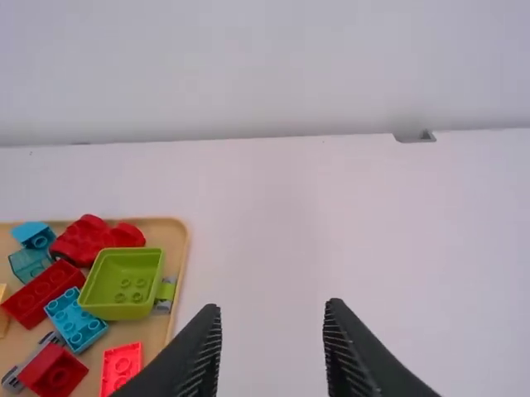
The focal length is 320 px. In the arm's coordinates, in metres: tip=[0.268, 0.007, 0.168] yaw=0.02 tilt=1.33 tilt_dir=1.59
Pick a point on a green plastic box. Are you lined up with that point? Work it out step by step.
Green plastic box: pixel (122, 284)
Going straight down, the gripper lands: below the image
Gap right in the image ~ -0.153 m
Gap up in the image ~ 0.139 m
Image right, in the arm's axes = (cos(yaw), sin(yaw)) = (cos(0.02), sin(0.02)) = (1.000, 0.020)
Image up, in the arm's axes = (-sin(yaw), cos(yaw)) = (-0.020, 1.000)
Move = gap right * image right + gap up * image up = -0.153 * (1.000, 0.020) + 0.139 * (-0.020, 1.000) = (-0.156, 0.136) m
Target = tip + move = (0.268, 0.007) + (-0.156, 0.136) = (0.112, 0.143) m
Length of the move = sqrt((-0.156)**2 + 0.136**2) = 0.207 m
Lined up (within 0.02 m)? 0.207 >= 0.02, so no
